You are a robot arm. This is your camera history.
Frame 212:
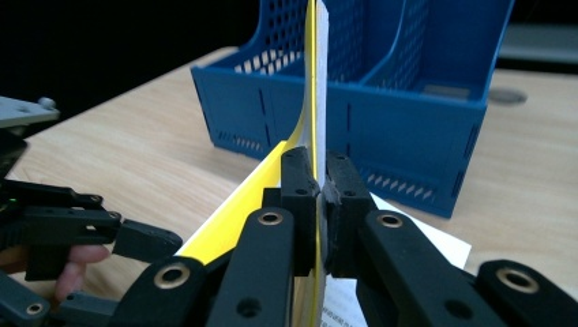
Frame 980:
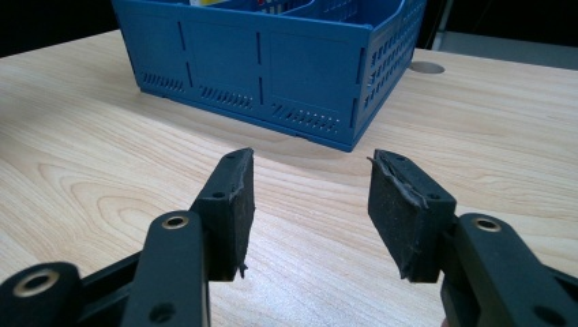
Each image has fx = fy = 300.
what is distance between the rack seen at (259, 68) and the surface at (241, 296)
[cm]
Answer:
17.2 cm
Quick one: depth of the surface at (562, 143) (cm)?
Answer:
25.2 cm
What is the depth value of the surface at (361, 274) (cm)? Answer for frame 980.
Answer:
15.4 cm
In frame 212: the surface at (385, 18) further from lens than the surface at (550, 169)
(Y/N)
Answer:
Y
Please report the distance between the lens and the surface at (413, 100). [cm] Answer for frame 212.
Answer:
19.0 cm
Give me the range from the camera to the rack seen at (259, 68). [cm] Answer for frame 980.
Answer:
24.1 cm
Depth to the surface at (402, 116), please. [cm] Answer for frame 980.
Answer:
29.0 cm
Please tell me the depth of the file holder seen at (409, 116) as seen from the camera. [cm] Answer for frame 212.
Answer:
19.8 cm
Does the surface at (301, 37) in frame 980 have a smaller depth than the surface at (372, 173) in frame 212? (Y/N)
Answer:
Y
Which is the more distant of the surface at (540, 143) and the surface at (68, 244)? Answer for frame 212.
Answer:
the surface at (540, 143)
